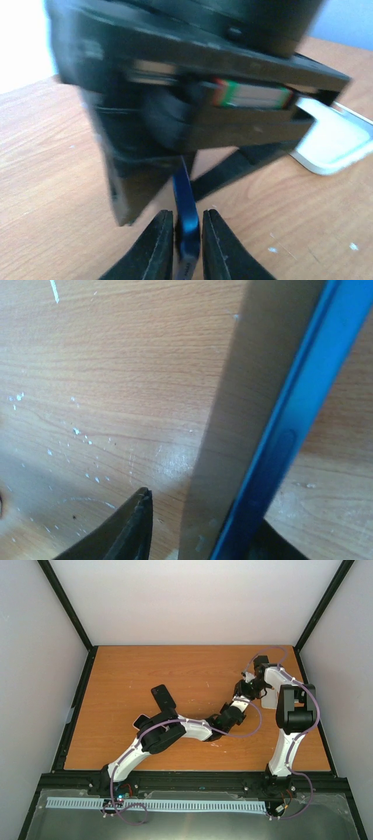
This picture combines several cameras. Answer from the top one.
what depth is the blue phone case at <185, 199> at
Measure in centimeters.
Roughly 9.4 centimeters from the viewpoint.
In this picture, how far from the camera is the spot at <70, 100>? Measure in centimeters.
32.2 centimeters.
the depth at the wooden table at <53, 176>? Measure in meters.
Roughly 0.217 meters.
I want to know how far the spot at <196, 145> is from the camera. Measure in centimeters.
6.1 centimeters or so.
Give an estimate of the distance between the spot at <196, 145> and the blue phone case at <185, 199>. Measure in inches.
Around 1.6 inches.
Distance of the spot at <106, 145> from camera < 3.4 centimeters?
no
